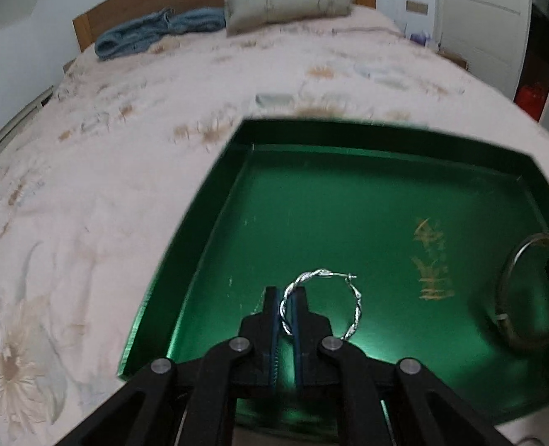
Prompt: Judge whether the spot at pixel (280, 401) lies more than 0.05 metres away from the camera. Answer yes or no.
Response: Yes

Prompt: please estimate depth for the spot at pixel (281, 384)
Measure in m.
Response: 0.107

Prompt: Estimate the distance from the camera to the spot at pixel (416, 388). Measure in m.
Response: 0.049

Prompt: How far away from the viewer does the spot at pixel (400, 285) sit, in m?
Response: 0.133

